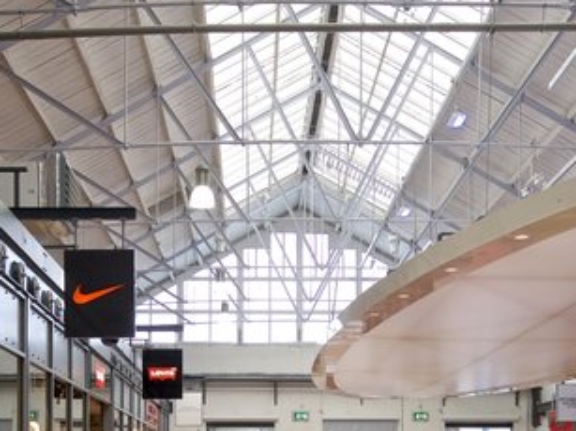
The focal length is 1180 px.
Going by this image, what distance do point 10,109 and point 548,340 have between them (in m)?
10.5

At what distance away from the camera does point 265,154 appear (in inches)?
1264

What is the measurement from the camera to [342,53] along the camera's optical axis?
82.8 feet

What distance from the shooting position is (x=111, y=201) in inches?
1128

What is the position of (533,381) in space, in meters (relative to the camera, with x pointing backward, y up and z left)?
(-16.54, -2.35, -3.45)

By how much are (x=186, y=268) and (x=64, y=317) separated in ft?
68.3

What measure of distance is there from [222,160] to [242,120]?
10.7 feet

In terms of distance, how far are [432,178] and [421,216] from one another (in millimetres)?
3960

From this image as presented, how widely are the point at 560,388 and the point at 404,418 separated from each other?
695cm

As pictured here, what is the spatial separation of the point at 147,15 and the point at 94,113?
3.43m

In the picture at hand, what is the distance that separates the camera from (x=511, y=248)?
24.2 ft

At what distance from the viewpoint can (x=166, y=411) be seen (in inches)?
1206

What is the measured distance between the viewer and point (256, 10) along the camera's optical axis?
21.7m

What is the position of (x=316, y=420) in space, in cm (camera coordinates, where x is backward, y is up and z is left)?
(-3419, -603, -81)

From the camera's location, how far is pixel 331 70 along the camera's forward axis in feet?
87.9

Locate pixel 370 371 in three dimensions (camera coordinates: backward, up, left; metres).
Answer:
(-14.76, -1.98, -1.03)

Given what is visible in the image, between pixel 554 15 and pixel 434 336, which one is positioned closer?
pixel 434 336

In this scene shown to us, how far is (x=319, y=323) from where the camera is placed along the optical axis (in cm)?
3462

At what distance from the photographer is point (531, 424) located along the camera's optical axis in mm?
34253
